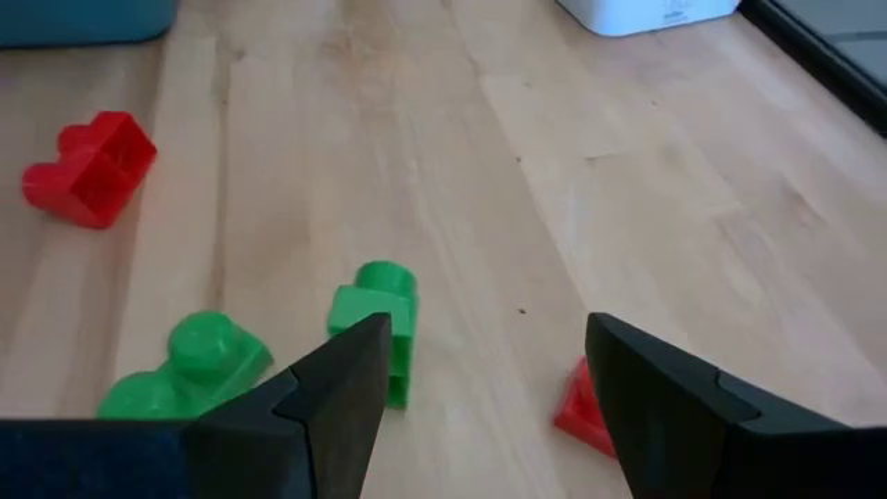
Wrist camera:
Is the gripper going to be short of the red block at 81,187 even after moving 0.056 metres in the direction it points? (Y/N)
Y

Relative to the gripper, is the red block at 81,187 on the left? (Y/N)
Y

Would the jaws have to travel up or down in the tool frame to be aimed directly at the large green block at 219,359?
down

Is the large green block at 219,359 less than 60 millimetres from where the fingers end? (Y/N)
N

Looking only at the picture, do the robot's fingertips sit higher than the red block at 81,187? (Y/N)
N

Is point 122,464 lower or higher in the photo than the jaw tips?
lower

